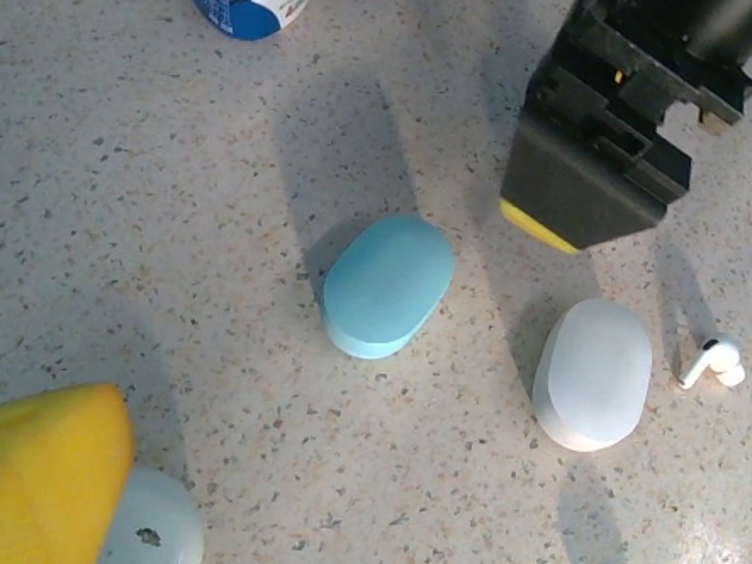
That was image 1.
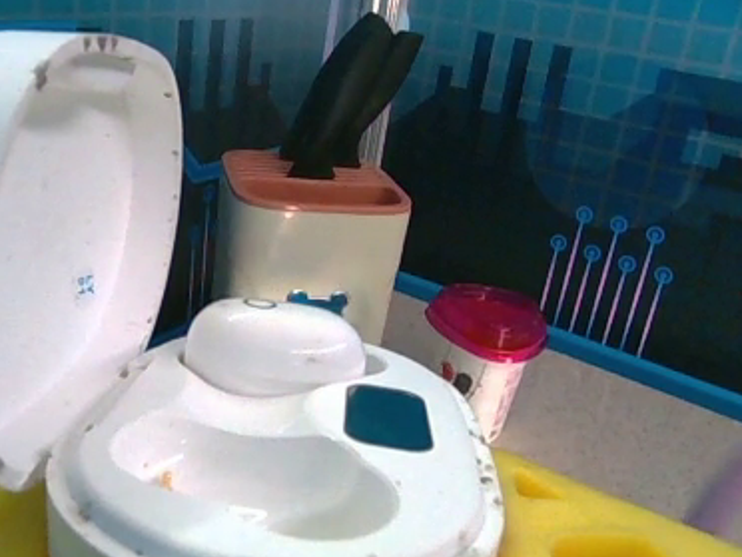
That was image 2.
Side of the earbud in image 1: right.
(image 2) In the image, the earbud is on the left.
